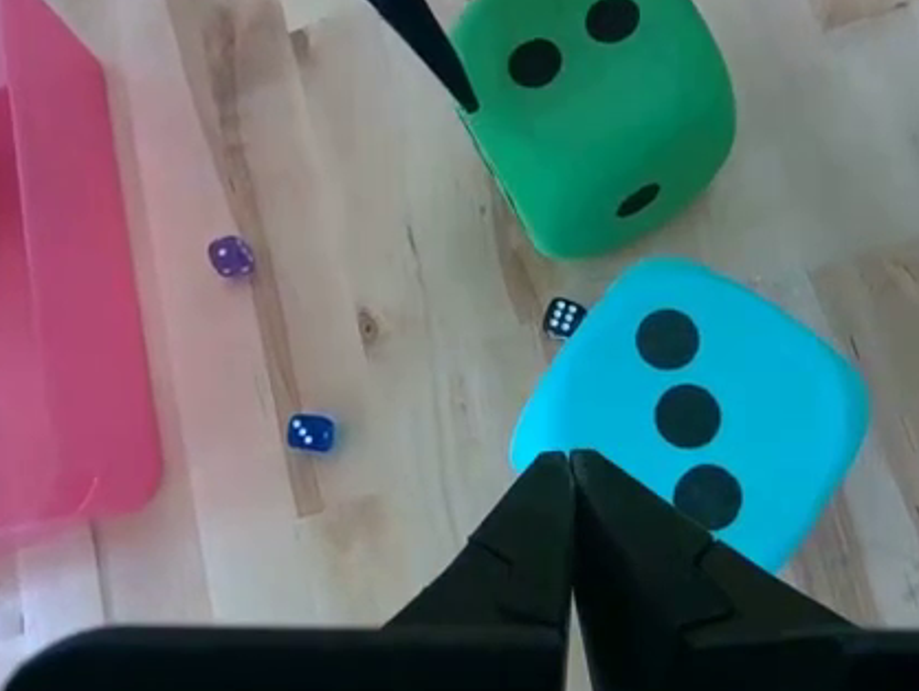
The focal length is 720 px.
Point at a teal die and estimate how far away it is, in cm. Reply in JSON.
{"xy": [698, 410], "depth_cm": 18.7}
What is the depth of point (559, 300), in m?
0.27
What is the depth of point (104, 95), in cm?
34.8
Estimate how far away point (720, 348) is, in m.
0.19
